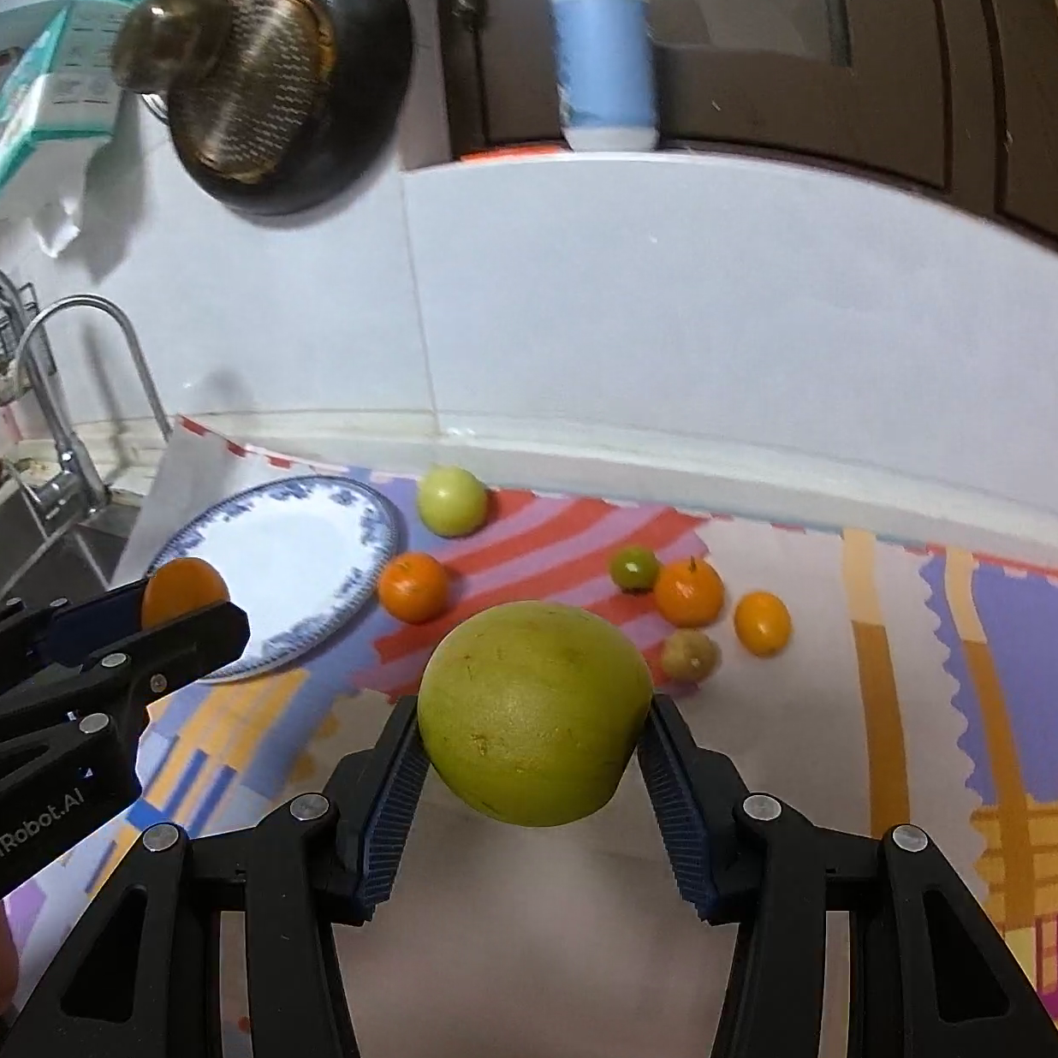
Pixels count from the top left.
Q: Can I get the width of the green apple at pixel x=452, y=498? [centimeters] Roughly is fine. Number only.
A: 5
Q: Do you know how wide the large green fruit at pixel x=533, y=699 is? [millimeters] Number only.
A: 45
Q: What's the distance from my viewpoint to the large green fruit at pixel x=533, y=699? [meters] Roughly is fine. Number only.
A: 0.09
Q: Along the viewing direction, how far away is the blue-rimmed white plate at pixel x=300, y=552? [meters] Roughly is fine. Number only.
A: 0.36
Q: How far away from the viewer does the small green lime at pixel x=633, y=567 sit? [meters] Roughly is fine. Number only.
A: 0.30
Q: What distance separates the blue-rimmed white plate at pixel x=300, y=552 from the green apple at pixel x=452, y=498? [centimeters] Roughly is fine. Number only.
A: 12
